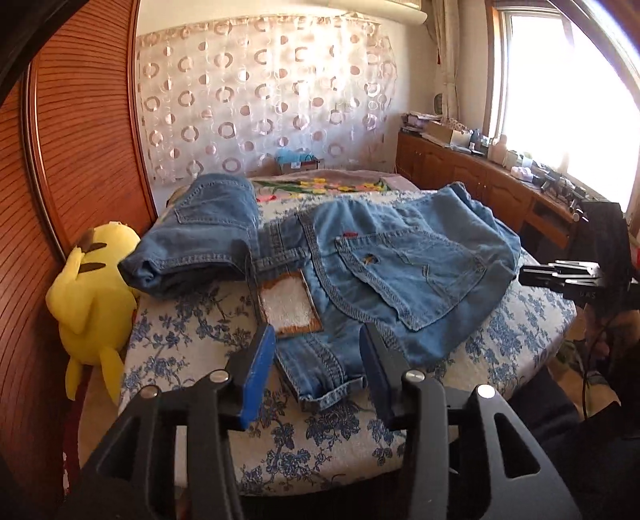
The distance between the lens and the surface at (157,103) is 1.36 meters.
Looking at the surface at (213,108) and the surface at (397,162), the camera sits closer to the surface at (213,108).
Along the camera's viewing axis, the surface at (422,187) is 1.96 meters out.
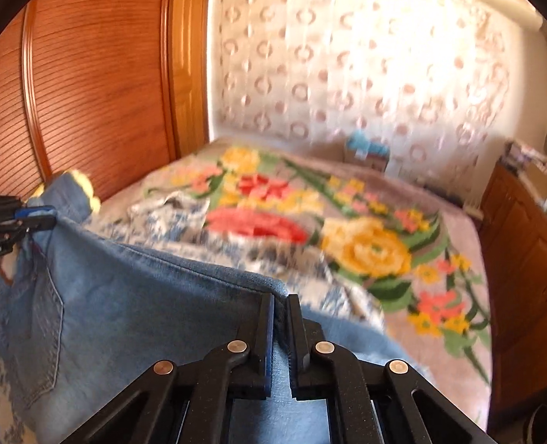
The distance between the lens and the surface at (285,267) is 0.59 meters.
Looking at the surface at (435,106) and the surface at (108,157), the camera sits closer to the surface at (108,157).
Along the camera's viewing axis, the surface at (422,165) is 1.46 meters out.
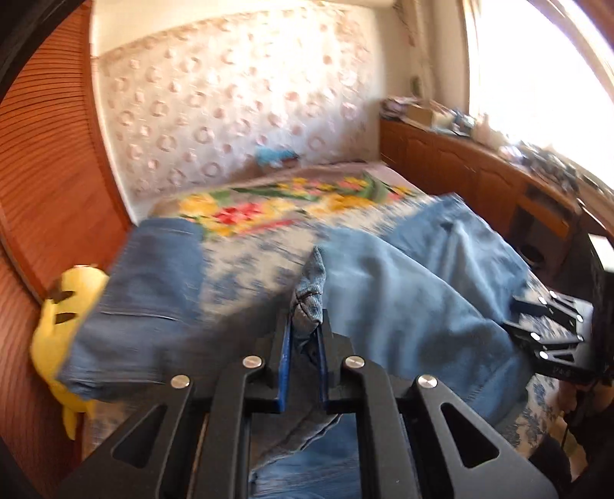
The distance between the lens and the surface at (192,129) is 1.55 meters.
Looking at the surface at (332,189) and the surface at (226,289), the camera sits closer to the surface at (226,289).
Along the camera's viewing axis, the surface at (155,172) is 1.65 meters out.
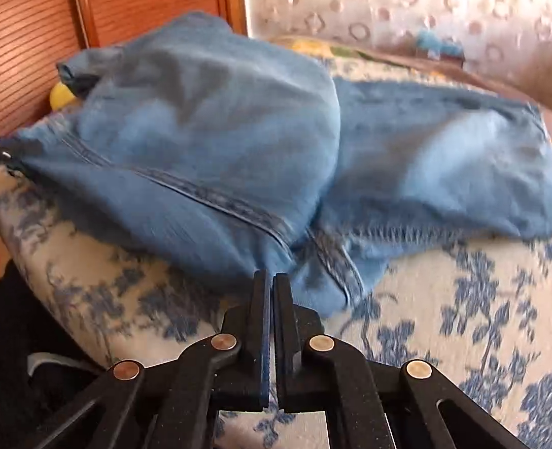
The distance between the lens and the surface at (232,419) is 0.13 meters.
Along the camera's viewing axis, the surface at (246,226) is 0.17 meters out.
